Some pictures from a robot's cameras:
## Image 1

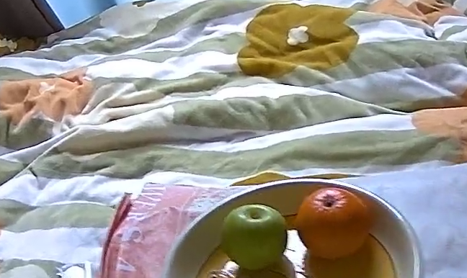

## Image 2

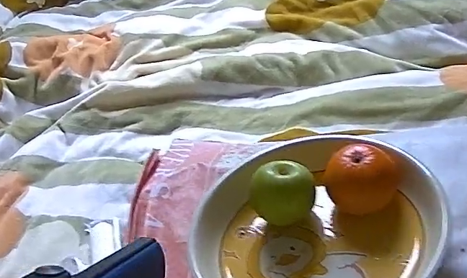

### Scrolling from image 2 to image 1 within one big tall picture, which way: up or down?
up

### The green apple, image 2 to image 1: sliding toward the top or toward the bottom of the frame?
toward the bottom

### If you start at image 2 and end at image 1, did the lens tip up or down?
up

